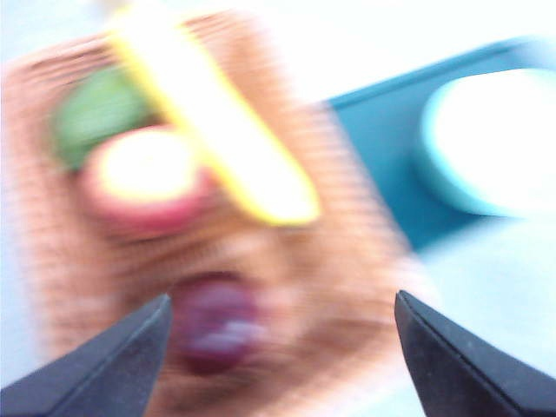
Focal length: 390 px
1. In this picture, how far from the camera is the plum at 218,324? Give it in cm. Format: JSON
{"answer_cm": 21.7}
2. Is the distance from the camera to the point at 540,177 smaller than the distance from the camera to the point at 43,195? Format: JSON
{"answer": false}
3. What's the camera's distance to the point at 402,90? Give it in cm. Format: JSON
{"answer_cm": 37.5}
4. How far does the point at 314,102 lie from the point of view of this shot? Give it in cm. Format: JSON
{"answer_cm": 36.1}
